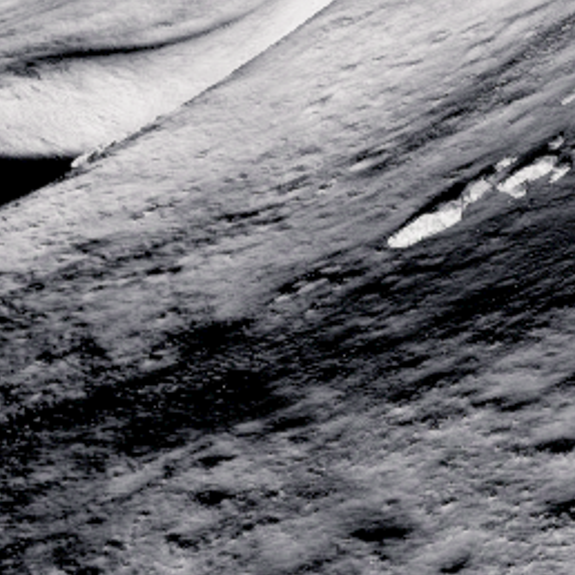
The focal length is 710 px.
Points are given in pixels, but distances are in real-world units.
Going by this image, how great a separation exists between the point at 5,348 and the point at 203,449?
60.9ft

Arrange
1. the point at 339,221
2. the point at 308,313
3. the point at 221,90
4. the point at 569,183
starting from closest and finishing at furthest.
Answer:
the point at 569,183, the point at 308,313, the point at 339,221, the point at 221,90

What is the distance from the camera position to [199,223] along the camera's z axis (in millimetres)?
34362

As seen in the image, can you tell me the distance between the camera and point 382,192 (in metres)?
24.8

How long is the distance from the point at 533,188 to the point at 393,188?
7833 mm

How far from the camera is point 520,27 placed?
31921 mm

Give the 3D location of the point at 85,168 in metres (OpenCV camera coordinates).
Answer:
(-13.49, -7.40, 51.07)

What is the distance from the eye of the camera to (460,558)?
7.57 metres

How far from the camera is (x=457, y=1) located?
40.2 metres

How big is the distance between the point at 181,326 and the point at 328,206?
7.64 meters

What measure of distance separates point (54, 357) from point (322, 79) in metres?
24.2

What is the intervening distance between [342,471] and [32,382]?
17.0 m

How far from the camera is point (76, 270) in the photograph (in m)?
36.0

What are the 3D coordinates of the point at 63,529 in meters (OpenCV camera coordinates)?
(-4.56, 4.91, 13.83)

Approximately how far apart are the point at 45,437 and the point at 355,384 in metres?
10.4

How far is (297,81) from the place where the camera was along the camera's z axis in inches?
1768

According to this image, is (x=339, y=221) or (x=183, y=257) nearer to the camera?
(x=339, y=221)

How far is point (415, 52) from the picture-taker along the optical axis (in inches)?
1501

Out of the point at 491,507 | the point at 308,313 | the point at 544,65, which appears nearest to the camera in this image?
the point at 491,507

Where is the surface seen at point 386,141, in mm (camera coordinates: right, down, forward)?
(3973, -5454, 30375)

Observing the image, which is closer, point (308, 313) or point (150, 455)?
point (150, 455)

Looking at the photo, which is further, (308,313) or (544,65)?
(544,65)

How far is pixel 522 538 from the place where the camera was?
7.33 meters
